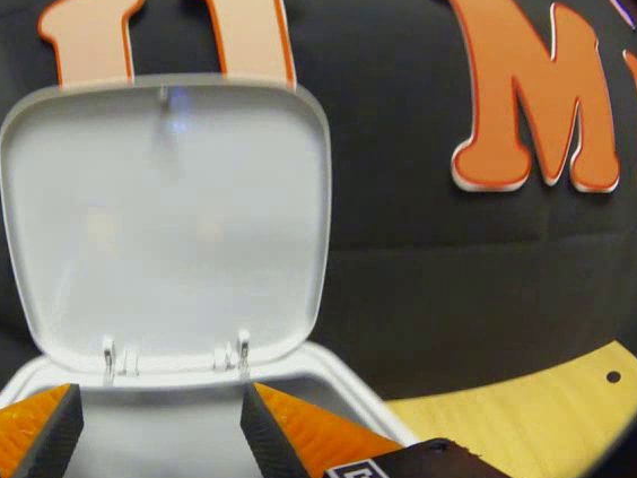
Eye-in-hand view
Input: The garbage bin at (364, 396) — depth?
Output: 219 millimetres
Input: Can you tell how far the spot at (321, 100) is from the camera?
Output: 373 millimetres
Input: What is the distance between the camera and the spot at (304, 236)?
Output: 253 millimetres
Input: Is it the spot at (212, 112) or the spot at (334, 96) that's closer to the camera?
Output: the spot at (212, 112)
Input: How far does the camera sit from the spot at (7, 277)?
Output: 362 millimetres
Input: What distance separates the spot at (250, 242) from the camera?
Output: 238 millimetres
